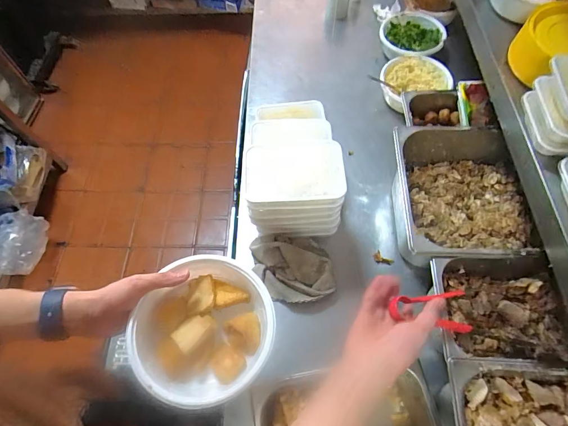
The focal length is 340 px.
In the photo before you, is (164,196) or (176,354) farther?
(164,196)

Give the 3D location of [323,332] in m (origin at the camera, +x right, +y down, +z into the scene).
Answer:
(0.072, 0.221, 0.620)

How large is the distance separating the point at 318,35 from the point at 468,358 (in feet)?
3.18

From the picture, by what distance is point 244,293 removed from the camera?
0.46 meters

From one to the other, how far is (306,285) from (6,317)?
16.92 inches

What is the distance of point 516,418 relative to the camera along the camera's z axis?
0.48 metres

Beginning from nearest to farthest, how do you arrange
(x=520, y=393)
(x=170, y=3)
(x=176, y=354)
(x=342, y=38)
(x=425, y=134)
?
(x=176, y=354) → (x=520, y=393) → (x=425, y=134) → (x=342, y=38) → (x=170, y=3)

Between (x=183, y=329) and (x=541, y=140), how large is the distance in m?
0.56

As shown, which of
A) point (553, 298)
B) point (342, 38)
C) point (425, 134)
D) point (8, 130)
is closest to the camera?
point (553, 298)

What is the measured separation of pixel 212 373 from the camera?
421 millimetres

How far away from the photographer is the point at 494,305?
58.1cm

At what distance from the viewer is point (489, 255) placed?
52.6 centimetres

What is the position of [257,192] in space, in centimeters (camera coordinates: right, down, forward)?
(-4.2, -3.3, 54.1)

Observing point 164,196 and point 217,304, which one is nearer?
point 217,304

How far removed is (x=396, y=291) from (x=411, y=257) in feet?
0.68

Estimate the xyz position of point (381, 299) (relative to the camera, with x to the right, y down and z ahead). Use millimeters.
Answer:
(135, 120, 468)

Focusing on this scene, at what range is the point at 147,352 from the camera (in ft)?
1.36

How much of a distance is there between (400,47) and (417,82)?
125 millimetres

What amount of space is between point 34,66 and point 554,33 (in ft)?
8.19

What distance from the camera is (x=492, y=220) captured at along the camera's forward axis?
2.096ft

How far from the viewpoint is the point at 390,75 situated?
0.86m

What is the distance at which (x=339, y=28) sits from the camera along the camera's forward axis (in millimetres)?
1027

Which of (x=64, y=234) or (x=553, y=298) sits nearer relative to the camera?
(x=553, y=298)
